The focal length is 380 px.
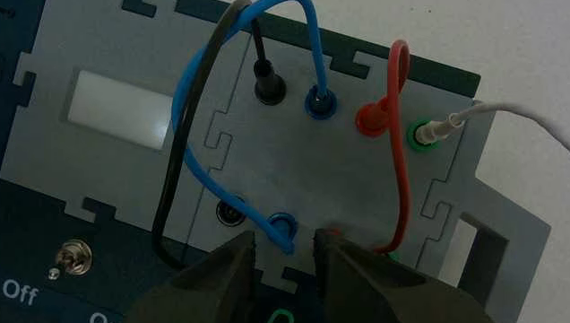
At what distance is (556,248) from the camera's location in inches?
9.66

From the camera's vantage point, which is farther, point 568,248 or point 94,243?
point 568,248

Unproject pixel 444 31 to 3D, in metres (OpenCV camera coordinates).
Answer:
(0.100, -0.081, 0.250)

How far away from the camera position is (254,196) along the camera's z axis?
168 millimetres

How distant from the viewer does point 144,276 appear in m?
0.170

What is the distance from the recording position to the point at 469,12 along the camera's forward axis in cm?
25.0

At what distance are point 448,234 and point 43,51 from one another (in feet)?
0.658

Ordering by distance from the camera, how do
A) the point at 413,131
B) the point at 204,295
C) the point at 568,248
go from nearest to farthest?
the point at 204,295 < the point at 413,131 < the point at 568,248

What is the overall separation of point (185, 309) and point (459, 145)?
0.134m

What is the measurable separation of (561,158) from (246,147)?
20.4cm

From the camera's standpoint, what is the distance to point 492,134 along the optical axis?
24.9cm

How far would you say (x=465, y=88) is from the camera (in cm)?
16.5

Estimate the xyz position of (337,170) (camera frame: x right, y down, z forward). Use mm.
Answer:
(22, 4, 166)

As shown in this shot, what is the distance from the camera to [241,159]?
16.8 cm

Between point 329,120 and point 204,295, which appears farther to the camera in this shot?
point 329,120

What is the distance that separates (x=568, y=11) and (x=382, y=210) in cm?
19.2

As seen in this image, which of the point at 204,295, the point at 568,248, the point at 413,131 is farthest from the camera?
the point at 568,248

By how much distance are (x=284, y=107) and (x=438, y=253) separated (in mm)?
91

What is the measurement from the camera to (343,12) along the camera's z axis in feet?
0.829

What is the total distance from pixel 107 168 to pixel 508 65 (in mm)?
243

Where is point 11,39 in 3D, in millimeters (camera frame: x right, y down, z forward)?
(-130, -58, 174)

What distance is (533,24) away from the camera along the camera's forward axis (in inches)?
9.78
